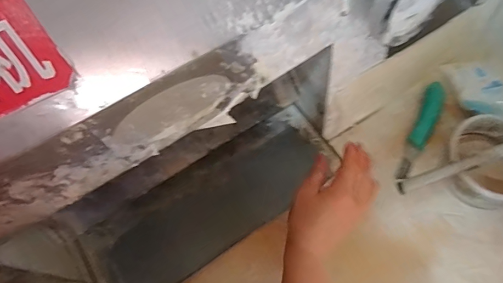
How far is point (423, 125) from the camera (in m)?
0.566
